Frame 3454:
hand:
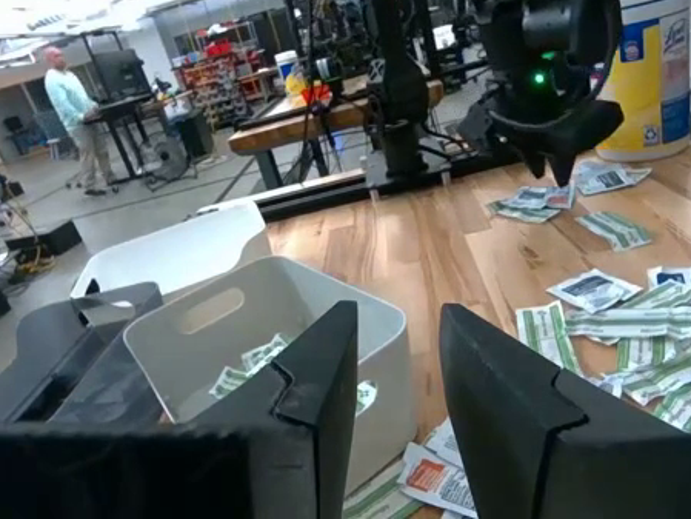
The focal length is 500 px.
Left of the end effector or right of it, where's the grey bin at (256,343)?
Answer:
Left
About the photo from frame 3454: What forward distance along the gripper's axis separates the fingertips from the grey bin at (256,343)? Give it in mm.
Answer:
Around 267 mm
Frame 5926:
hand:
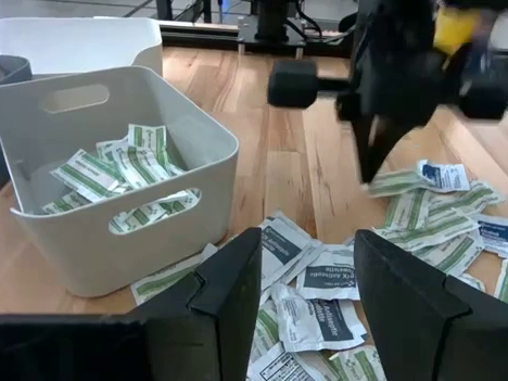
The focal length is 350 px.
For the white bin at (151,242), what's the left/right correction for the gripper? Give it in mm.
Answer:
97 mm left
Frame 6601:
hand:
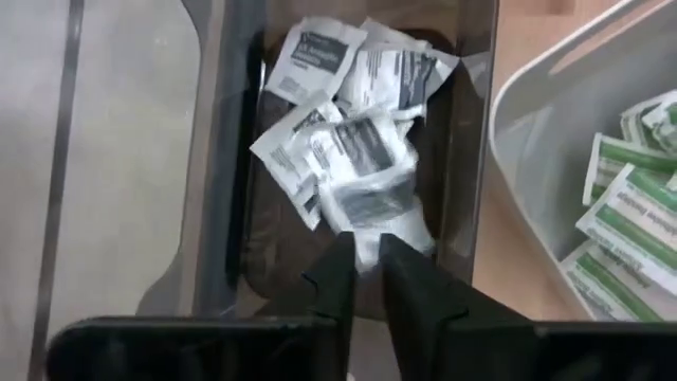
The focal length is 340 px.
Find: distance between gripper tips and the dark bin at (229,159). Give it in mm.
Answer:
Around 126 mm
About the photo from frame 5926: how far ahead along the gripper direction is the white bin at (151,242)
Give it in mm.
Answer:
Around 106 mm
